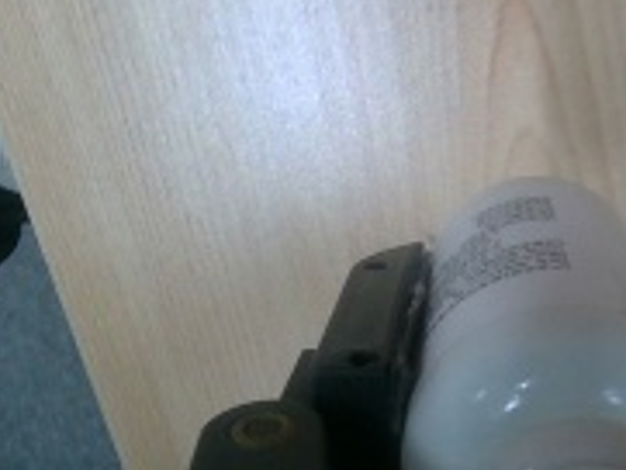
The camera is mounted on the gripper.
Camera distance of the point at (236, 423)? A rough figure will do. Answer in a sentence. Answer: The scene depth at the point at (236, 423) is 8 cm.
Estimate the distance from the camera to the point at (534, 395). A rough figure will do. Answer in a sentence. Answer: From the viewpoint of this photo, the point at (534, 395) is 7 cm away.
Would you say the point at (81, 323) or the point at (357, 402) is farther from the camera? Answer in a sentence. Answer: Between the point at (81, 323) and the point at (357, 402), the object deeper in the scene is the point at (81, 323).
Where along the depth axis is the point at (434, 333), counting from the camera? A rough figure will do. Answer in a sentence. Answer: The point at (434, 333) is at a depth of 8 cm.
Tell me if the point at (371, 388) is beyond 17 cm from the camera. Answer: no
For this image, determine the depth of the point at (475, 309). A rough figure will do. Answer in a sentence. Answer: The camera is separated from the point at (475, 309) by 8 cm.
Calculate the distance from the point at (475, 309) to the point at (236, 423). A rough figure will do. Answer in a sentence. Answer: Between the point at (475, 309) and the point at (236, 423), the distance is 3 cm.
